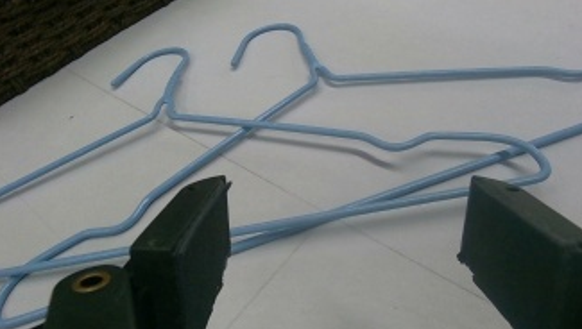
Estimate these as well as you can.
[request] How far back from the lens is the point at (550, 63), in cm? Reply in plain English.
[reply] The point at (550, 63) appears at a camera distance of 23.6 centimeters.
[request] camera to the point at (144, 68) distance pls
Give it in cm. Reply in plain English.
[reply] Seen from the camera, the point at (144, 68) lies at a depth of 32.1 centimeters.
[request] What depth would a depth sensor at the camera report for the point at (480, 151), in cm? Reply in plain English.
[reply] The range from the camera to the point at (480, 151) is 20.1 centimeters.
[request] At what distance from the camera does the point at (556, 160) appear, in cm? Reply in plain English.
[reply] The point at (556, 160) is at a depth of 18.8 centimeters.
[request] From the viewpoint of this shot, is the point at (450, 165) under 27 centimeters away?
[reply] Yes.
